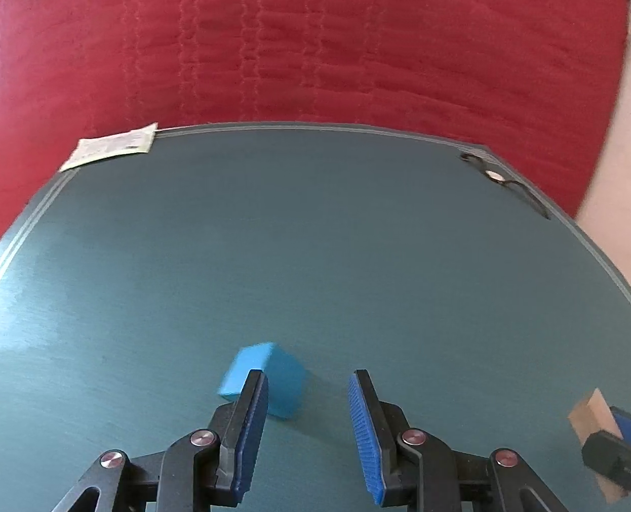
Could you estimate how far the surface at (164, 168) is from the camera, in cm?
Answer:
32.8 centimetres
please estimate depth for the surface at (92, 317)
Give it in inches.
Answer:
6.3 inches
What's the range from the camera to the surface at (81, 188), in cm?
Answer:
28.9 centimetres
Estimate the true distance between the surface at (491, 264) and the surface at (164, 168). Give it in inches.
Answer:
14.1 inches
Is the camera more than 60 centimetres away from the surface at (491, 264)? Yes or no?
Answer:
No
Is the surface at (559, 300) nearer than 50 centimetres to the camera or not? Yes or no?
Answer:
Yes
